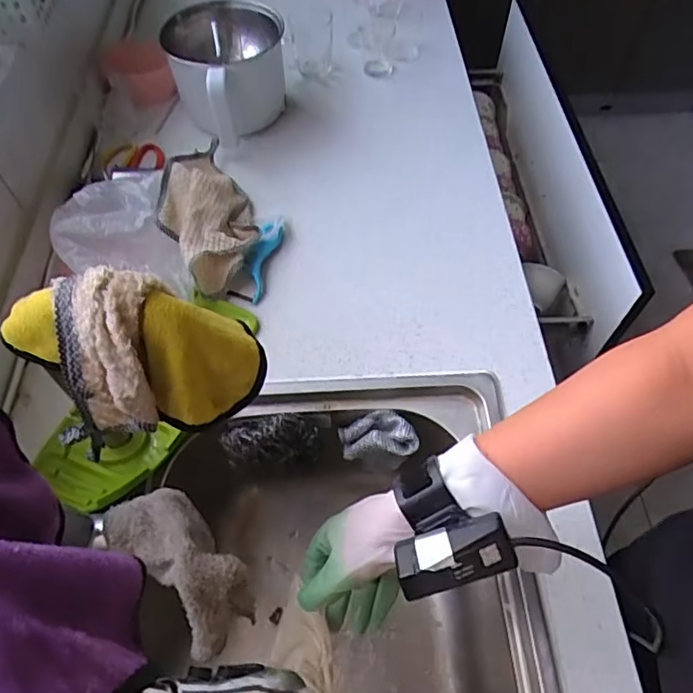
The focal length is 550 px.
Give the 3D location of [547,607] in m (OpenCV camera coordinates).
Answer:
(0.170, 0.221, 0.466)

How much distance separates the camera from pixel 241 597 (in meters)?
0.44

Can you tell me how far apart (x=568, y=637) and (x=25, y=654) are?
41.8 centimetres

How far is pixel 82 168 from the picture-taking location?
2.432 feet

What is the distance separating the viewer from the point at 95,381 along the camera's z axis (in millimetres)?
344

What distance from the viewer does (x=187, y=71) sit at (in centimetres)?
72.1

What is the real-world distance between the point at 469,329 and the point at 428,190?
25.2cm

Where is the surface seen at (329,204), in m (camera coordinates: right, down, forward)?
(-0.024, -0.195, 0.758)

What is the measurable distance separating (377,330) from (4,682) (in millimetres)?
479

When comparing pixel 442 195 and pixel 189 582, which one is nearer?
pixel 189 582

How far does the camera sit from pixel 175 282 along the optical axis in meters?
0.61

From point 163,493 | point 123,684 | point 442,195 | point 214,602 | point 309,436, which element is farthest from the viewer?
point 442,195

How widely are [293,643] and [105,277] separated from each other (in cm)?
31.5

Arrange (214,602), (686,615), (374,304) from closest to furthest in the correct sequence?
1. (686,615)
2. (214,602)
3. (374,304)

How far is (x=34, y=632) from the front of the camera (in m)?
0.20

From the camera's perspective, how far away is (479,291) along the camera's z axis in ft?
2.16

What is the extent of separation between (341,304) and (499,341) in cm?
18.4

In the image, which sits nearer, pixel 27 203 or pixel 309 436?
pixel 309 436

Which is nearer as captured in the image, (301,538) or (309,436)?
(309,436)

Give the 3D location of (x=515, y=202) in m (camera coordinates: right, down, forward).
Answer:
(0.330, -0.281, 1.075)

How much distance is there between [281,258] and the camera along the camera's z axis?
2.242 ft

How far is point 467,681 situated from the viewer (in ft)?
1.99

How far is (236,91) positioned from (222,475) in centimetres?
48.0
